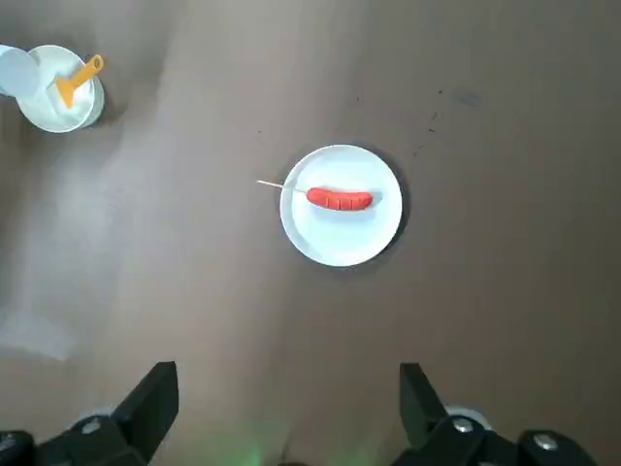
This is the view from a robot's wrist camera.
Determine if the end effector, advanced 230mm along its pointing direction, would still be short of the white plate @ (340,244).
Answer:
yep
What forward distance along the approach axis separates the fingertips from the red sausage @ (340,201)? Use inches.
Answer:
16.1
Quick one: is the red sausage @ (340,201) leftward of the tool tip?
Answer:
nope
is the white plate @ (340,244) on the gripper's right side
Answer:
yep
